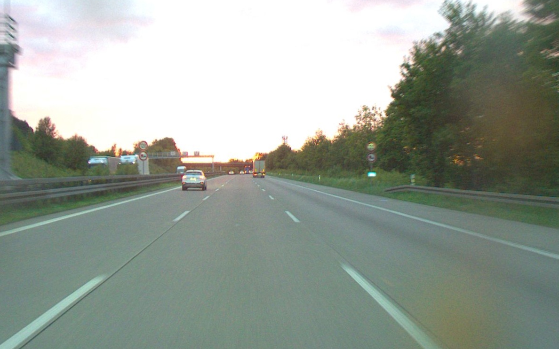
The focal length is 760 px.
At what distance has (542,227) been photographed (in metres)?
21.2

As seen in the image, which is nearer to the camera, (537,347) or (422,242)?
(537,347)

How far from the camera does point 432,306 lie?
8.81 m

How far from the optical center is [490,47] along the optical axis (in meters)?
39.3

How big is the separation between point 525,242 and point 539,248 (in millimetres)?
1362

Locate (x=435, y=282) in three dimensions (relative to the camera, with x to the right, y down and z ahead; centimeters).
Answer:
(218, 144, 1070)

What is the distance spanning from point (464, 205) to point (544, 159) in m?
7.42

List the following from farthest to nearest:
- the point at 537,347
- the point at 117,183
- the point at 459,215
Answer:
the point at 117,183
the point at 459,215
the point at 537,347

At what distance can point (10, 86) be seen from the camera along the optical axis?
2767cm

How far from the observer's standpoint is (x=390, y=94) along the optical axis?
55.1 metres

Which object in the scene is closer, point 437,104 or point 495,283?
point 495,283

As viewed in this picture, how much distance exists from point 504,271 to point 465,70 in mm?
36058

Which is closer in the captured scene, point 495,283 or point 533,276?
point 495,283

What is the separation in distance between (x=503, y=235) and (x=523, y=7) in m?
13.7

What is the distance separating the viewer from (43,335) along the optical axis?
710cm

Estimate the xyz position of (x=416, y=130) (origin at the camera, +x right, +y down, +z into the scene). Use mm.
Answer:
(10033, -3094, 56126)

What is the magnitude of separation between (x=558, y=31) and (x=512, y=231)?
10.4 m

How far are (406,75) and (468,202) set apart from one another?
2302 centimetres

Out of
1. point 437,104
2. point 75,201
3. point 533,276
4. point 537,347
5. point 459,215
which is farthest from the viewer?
point 437,104

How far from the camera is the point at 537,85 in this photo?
115ft

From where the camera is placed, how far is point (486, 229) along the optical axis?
2040cm

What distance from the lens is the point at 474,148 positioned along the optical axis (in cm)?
4810

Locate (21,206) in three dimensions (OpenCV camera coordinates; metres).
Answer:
(-9.06, 1.07, 26.46)
